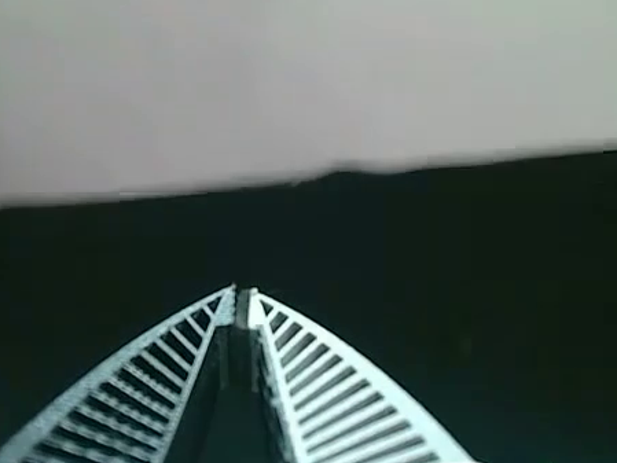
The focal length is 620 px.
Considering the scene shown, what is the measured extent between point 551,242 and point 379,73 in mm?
178

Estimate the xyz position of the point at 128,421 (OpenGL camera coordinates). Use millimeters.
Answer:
(-27, -29, -95)

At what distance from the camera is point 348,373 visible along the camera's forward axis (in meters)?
0.105

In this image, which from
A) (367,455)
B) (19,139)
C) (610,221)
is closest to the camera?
(367,455)

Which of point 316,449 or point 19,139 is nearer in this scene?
point 316,449

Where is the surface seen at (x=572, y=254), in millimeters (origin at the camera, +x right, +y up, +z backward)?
(162, -14, -394)

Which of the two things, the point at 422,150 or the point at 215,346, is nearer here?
the point at 215,346

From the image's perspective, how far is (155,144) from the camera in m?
0.567

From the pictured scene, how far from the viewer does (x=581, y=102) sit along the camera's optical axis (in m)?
0.464

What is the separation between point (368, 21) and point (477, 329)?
23.0cm

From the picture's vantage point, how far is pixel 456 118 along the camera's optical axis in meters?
0.491

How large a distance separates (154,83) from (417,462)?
1.574 feet

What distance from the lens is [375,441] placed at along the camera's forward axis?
0.093m

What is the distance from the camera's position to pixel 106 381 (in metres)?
0.101

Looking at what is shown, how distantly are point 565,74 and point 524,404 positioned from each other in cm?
25.1

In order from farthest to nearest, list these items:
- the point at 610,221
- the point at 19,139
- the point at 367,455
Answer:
1. the point at 19,139
2. the point at 610,221
3. the point at 367,455

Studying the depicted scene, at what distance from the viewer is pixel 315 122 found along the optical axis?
1.692 feet

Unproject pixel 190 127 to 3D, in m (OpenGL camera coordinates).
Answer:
(-0.104, 0.092, -0.542)

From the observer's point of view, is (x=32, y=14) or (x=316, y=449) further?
(x=32, y=14)

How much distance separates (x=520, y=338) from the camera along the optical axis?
0.351 m

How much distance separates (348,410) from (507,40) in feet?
1.324

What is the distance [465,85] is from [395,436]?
0.418 m

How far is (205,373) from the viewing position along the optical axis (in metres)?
0.113
